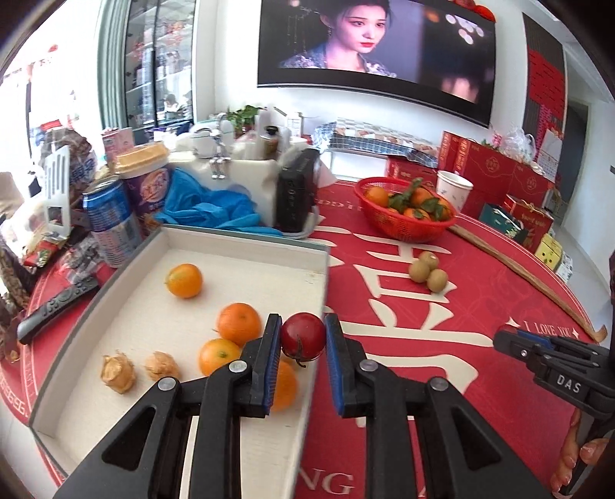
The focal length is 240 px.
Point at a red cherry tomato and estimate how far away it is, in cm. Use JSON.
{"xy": [303, 337], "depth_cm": 10.5}
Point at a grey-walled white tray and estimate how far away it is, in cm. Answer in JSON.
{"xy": [246, 253], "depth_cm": 25.7}
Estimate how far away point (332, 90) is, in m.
1.414
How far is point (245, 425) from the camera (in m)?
0.130
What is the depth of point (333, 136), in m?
1.327
